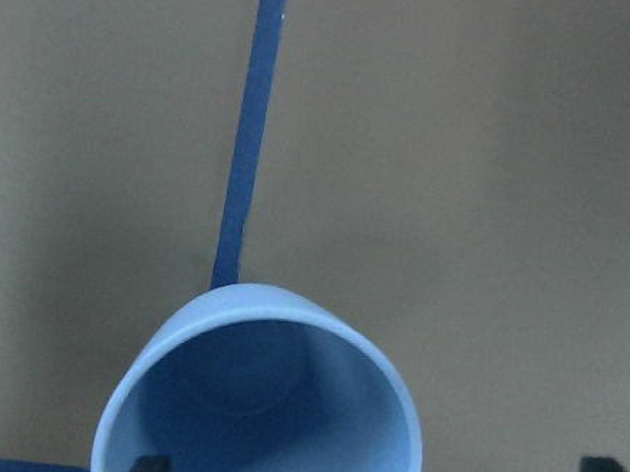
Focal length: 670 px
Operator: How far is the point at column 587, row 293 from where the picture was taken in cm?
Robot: around 28.2cm
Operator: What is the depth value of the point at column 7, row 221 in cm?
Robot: around 24.7cm
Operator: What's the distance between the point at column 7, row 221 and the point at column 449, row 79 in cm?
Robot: around 17.8cm
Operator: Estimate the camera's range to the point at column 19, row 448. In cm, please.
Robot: around 25.5cm
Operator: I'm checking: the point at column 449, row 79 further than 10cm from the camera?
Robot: yep
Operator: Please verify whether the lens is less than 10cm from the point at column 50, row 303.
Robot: nope
